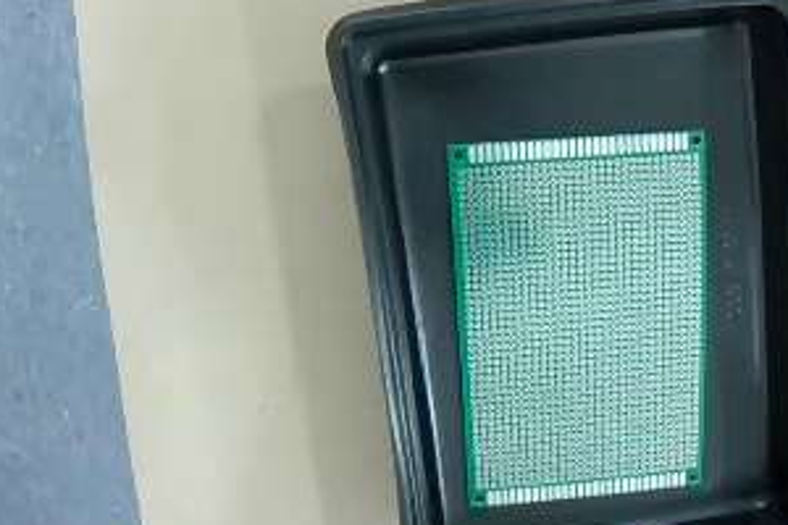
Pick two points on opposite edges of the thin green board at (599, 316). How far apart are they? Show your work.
Physical size ≈ 7.8 cm
Endpoints: (460, 325), (704, 311)
Size in pixels = √((704 - 460)² + (325 - 311)²) = 244 px
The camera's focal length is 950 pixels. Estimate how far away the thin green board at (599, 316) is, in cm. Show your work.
Distance = focal length × physical size / size in pixels = 950 × 7.8 / 244 = 30.4 cm
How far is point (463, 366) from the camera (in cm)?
29.4
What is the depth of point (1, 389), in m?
1.202
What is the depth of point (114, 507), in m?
1.252
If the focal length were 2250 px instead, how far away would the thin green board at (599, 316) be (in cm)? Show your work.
Distance = focal length × physical size / size in pixels = 2250 × 7.8 / 244 = 71.9 cm
